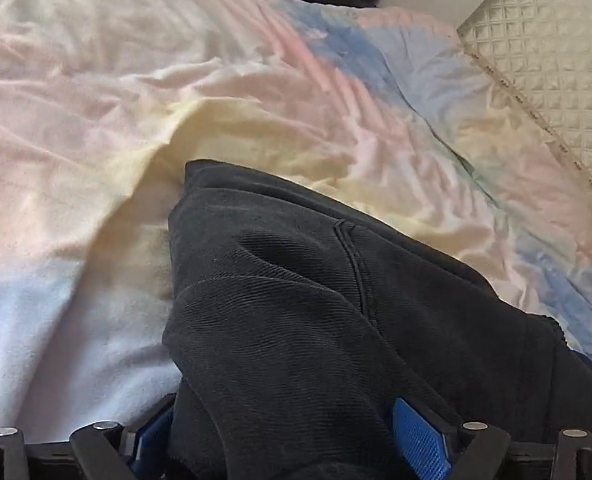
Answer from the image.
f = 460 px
Input: Camera-to-dark trousers seen at x=319, y=297 range? A rough figure will do. Tell me briefly.
Output: About 16 centimeters from the camera.
Input: What distance separates the point at x=117, y=214 from the camera? A rough figure will do. Tell me briefly.
Output: Around 24 centimeters.
Input: What's the camera's distance to the point at x=388, y=137? A rough figure will do. Tell me briefly.
Output: Around 56 centimeters.
Input: Range to the point at x=320, y=85? A rough figure will do. Tell me briefly.
Output: Maybe 55 centimeters.
Input: What's the camera depth reading for the point at x=132, y=79? A rough figure will do. Tell me briefly.
Output: Around 34 centimeters.
Input: how much deeper in the frame is the point at x=27, y=2 than the point at x=7, y=452
A rough figure will do. Tell me briefly.
Output: That's about 24 centimeters.
Input: What's the depth to the point at x=416, y=90? A rough figure will do. Tell me briefly.
Output: I'd estimate 75 centimeters.
